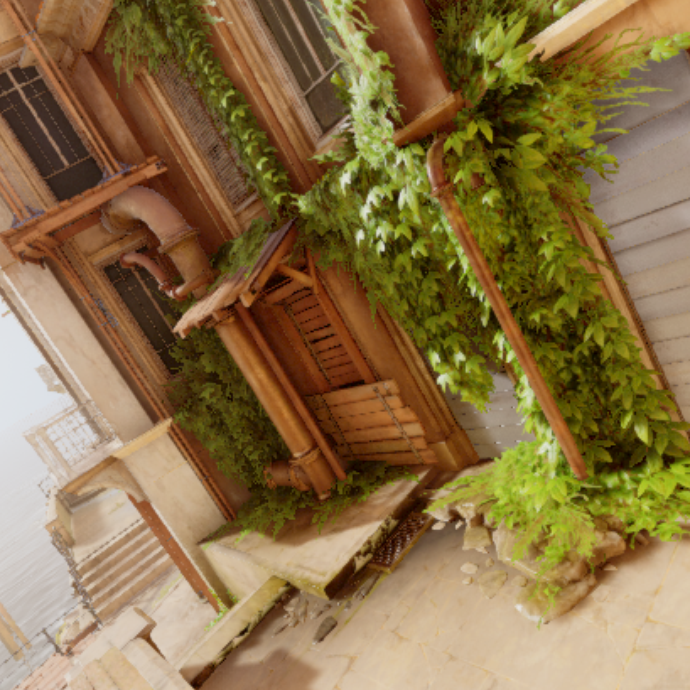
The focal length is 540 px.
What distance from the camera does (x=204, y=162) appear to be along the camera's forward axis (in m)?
8.96

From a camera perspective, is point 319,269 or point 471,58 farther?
point 319,269

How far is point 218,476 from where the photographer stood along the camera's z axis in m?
10.8

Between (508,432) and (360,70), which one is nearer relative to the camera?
(360,70)

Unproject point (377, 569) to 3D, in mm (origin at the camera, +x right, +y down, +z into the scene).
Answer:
(421, 3035, 7229)

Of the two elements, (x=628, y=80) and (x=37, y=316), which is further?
(x=37, y=316)

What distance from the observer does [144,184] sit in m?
9.10

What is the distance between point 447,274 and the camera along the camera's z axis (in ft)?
21.5

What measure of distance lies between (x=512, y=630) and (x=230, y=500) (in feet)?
22.8

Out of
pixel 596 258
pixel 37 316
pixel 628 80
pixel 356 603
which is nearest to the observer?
pixel 628 80

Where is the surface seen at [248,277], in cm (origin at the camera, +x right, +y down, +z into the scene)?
(-130, -90, 724)

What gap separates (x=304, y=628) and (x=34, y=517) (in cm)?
8267

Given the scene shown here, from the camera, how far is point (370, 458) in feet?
31.5

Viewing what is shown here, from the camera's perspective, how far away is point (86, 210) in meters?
8.65

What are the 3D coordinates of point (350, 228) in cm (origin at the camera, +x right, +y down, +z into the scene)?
(5, -150, 702)

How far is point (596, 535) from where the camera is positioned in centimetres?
554

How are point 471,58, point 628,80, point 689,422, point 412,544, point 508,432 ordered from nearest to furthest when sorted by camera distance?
point 628,80 → point 471,58 → point 689,422 → point 412,544 → point 508,432

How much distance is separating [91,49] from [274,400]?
648cm

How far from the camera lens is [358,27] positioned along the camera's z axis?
222 inches

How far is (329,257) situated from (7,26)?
7.59m

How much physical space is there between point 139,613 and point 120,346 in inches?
192

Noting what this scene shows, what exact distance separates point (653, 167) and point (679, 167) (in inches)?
8.1

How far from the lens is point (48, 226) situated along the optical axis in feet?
27.9
